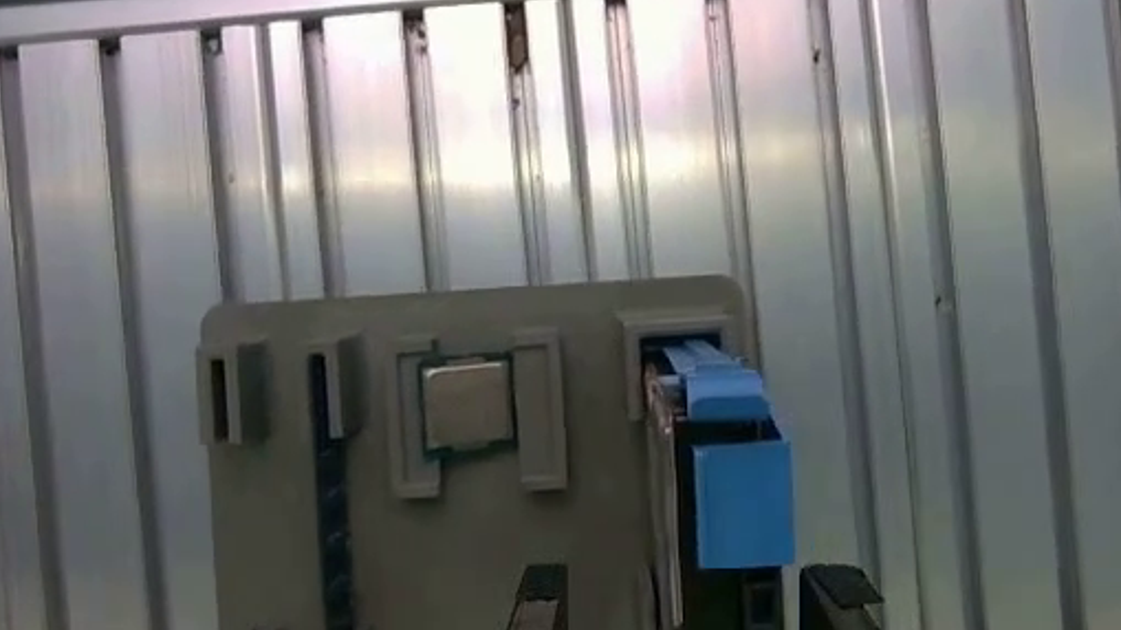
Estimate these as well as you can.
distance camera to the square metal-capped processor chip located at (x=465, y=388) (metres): 0.325
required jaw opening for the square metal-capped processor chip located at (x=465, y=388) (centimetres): 3.2
